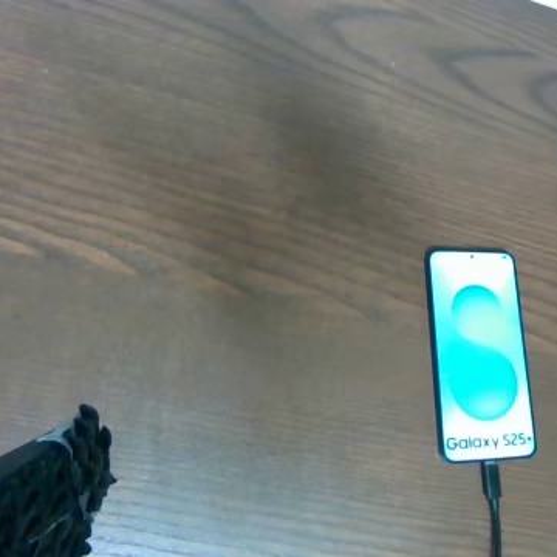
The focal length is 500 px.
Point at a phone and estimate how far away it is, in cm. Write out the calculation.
Position in the image: (485, 409)
Edge pixels: (471, 249), (488, 459)
Span in pixels = √((488 − 471)² + (459 − 249)²) = 211 px
Actual span ≈ 15.8 cm
Depth = focal length × actual span ÷ span in pixels = 500 × 15.8 ÷ 211 = 37.4 cm
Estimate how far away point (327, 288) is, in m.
0.370
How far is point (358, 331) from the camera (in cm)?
36.8
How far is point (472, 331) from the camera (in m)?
0.383
